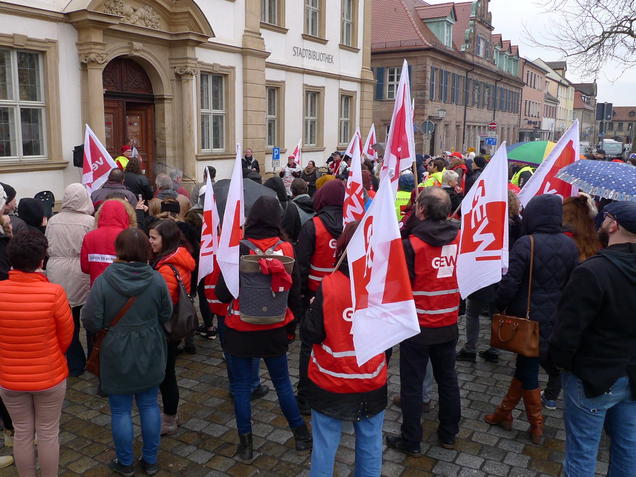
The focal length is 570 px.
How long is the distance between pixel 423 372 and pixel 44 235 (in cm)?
271

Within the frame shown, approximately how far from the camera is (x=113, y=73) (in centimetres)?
1198

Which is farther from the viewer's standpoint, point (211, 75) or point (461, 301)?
point (211, 75)

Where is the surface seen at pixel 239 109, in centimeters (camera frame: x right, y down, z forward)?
(-216, -352, 1548)

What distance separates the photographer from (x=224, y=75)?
1481cm

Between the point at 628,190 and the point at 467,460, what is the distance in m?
2.10

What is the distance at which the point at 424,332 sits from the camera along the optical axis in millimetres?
3972

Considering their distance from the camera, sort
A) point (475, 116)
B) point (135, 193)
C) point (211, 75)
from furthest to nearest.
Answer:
point (475, 116) > point (211, 75) > point (135, 193)

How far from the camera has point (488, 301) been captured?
5781 millimetres

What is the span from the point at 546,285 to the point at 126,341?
119 inches

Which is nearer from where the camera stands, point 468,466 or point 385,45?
point 468,466

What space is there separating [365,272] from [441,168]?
7.47 meters

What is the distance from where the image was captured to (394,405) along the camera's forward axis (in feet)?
16.1

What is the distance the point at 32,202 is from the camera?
4.90m

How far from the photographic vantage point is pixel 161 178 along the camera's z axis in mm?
6714

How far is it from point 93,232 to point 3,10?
6.90m

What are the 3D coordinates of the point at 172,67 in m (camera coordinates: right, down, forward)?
(-3.39, -3.98, 13.08)

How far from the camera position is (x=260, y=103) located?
16.0 meters

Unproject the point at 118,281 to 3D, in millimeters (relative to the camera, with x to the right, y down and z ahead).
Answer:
(-1207, 260, 3385)

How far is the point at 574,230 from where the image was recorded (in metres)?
4.71

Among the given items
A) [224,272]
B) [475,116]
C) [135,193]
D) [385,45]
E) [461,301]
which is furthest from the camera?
[475,116]

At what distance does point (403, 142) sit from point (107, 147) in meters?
8.42
